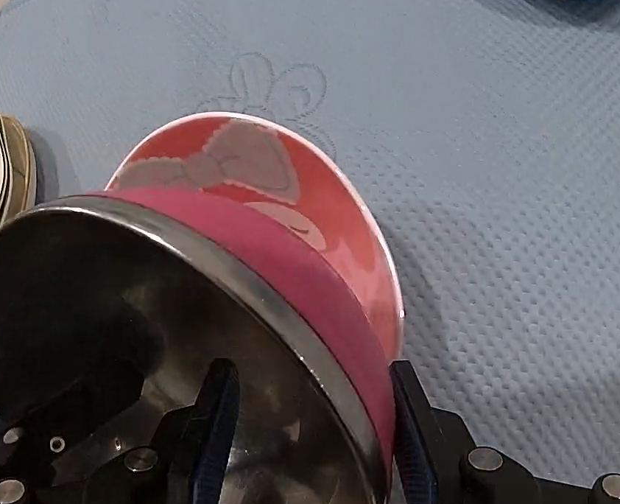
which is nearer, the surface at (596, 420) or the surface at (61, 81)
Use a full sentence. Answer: Between the surface at (596, 420) and the surface at (61, 81), the one more in the foreground is the surface at (596, 420).
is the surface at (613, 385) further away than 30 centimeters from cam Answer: no
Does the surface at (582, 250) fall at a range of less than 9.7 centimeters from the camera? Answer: no
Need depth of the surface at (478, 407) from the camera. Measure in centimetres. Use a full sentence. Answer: The camera sees the surface at (478, 407) at a depth of 17.2 centimeters.
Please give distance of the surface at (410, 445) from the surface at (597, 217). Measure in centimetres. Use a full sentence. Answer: The distance of the surface at (410, 445) from the surface at (597, 217) is about 14.9 centimeters.
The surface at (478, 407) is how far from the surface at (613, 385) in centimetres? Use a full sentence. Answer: In the real scene, the surface at (613, 385) and the surface at (478, 407) are separated by 6.2 centimeters, point to point.
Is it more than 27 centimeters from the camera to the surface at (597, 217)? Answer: no
